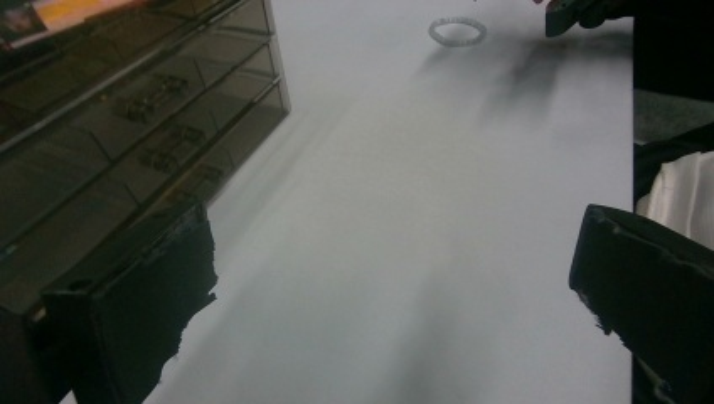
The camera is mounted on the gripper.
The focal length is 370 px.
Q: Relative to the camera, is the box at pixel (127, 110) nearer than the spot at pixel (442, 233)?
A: yep
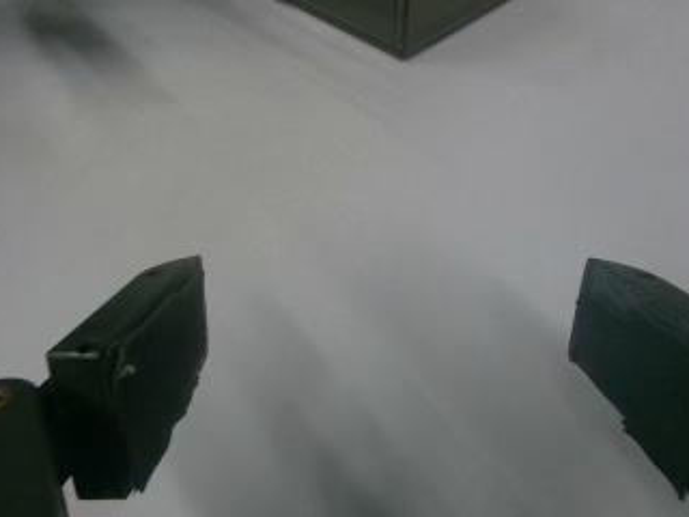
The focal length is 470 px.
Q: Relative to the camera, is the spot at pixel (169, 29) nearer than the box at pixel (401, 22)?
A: nope
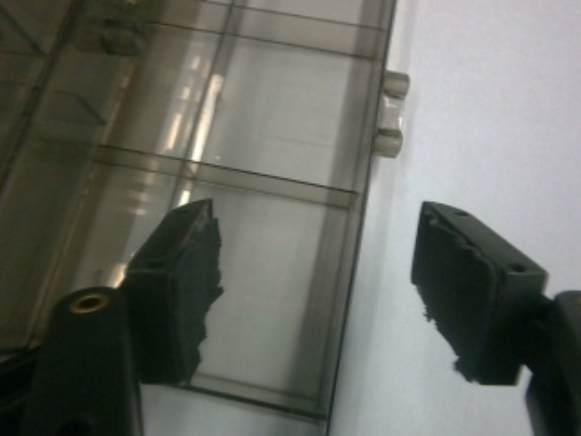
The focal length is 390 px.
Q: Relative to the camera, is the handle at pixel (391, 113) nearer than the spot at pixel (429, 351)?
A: nope
